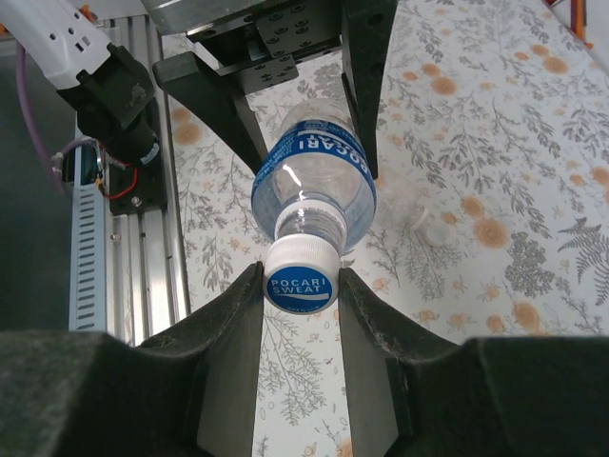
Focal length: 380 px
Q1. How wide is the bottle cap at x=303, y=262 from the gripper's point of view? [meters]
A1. 0.026

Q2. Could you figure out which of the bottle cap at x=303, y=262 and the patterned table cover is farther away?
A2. patterned table cover

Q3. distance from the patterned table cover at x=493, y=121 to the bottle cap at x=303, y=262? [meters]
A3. 0.542

